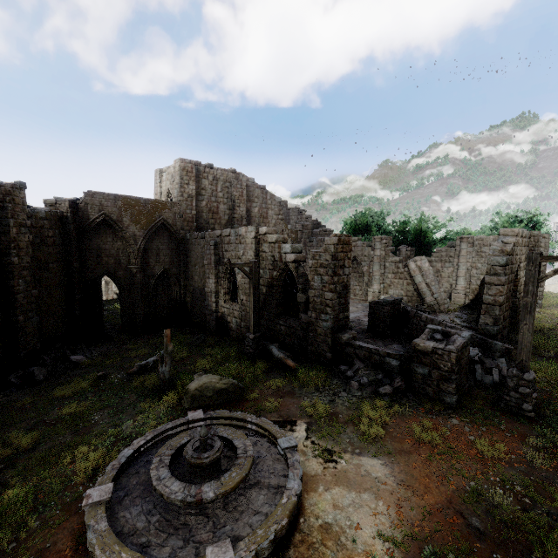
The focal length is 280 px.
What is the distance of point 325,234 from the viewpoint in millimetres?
35219

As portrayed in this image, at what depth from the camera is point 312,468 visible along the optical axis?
20.9 ft

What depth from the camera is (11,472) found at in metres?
6.69

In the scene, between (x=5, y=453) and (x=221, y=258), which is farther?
(x=221, y=258)

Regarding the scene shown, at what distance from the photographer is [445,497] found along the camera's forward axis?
5609 mm

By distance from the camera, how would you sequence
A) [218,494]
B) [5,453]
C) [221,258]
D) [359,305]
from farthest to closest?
1. [359,305]
2. [221,258]
3. [5,453]
4. [218,494]

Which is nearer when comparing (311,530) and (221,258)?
(311,530)

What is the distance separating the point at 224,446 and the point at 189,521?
1.59 meters

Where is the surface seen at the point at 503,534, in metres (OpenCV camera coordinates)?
(3.88, 4.42, 4.82)

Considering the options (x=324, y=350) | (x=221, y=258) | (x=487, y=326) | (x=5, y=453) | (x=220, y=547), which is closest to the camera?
(x=220, y=547)

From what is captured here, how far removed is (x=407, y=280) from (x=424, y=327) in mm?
10237

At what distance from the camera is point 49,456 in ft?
23.7

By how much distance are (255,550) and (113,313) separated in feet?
95.4

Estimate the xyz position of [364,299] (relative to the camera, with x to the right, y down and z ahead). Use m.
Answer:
(8.25, 1.99, 27.08)

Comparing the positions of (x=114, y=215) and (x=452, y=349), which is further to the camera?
(x=114, y=215)

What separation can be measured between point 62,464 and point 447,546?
27.9ft

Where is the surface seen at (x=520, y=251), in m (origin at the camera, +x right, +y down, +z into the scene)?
(13.67, -1.55, 15.77)

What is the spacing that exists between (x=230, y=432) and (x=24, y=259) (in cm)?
1322

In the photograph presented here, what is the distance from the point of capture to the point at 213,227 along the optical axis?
24891 mm

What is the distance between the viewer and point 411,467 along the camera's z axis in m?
6.36

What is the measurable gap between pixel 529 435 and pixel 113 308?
34.2m

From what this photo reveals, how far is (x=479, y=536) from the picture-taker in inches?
191

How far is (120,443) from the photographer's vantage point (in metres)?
7.54
